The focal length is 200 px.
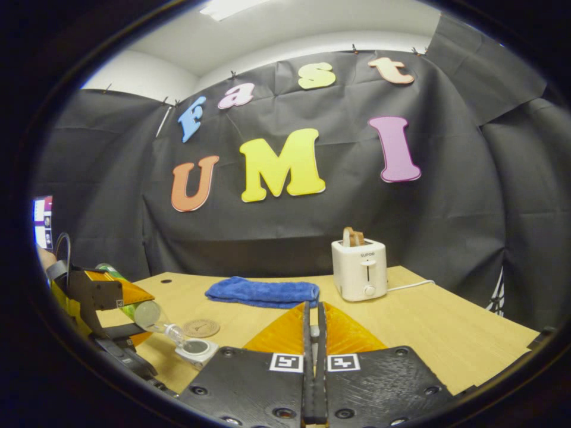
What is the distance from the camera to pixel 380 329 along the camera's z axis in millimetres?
264

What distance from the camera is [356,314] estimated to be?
346 millimetres

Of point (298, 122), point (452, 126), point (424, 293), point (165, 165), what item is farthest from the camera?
point (165, 165)

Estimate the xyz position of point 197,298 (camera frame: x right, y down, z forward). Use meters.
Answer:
(-0.304, 0.307, 0.529)

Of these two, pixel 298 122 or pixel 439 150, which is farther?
pixel 298 122

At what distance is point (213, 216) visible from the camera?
31.46 inches

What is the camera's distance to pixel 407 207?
0.560 m

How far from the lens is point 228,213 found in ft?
2.564

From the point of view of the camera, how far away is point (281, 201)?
72.3 centimetres

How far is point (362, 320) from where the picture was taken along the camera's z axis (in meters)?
0.318

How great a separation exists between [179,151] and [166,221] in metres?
0.451

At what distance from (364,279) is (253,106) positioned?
0.980 metres

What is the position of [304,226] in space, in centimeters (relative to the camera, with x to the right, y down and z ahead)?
(6.7, 5.0, 68.3)

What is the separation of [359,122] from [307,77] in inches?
18.29

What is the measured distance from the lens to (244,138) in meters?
0.816

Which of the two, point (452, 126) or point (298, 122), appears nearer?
point (452, 126)

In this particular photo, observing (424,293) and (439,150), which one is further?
(439,150)

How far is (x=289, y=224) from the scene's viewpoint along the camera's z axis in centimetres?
70.0

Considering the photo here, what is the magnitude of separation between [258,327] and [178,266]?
71.5cm

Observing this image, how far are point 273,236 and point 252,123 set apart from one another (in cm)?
60.7

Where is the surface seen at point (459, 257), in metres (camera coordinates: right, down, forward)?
(0.612, 0.176, 0.451)

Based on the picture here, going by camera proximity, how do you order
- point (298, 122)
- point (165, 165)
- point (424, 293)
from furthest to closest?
point (165, 165) > point (298, 122) > point (424, 293)

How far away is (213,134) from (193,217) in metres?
0.495
